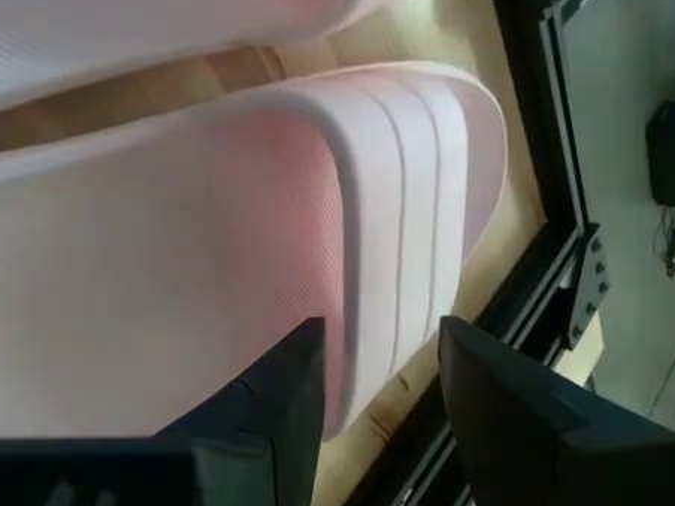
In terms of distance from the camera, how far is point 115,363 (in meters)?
0.149

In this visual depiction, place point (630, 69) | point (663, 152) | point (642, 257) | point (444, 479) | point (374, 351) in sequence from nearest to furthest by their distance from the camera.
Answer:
point (374, 351)
point (444, 479)
point (630, 69)
point (663, 152)
point (642, 257)

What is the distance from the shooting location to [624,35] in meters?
2.439

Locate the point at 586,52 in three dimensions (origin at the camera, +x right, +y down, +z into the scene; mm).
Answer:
(1165, -938, 2240)

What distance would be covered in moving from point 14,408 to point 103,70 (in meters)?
0.094

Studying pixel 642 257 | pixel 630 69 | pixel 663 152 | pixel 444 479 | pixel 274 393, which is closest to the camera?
pixel 274 393

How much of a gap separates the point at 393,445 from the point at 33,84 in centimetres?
21.3

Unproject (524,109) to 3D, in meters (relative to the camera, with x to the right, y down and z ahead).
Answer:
(0.104, -0.080, 0.268)

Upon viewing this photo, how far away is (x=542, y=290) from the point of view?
0.931 ft

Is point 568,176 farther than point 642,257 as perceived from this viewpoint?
No

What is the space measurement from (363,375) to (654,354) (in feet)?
13.818

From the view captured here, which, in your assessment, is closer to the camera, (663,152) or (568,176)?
(568,176)

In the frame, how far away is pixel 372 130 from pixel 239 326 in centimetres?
9.2

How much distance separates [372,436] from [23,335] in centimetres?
16.2

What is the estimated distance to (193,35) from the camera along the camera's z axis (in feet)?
0.465

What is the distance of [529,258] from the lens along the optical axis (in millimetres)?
290

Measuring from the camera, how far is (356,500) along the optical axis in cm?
23.0

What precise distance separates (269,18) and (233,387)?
0.400ft

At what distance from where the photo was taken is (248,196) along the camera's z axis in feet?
0.505

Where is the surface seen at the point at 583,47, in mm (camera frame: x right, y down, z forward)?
(1136, -953, 2210)

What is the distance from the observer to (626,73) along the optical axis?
2518 mm

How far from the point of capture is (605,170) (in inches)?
101.62
